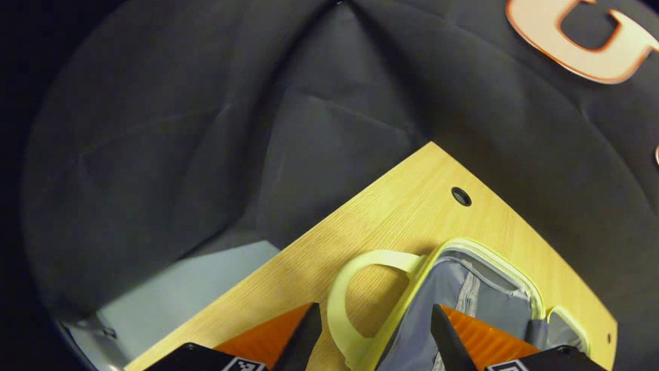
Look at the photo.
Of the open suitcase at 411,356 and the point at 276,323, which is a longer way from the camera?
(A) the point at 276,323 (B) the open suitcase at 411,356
(B) the open suitcase at 411,356
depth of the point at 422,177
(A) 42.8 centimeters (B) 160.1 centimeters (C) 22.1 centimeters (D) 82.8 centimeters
(A) 42.8 centimeters
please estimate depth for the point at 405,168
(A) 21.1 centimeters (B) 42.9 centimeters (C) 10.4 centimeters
(B) 42.9 centimeters
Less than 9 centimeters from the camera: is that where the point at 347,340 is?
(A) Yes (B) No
(B) No
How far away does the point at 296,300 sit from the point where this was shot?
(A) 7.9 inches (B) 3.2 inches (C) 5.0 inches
(A) 7.9 inches
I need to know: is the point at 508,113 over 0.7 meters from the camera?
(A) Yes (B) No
(B) No
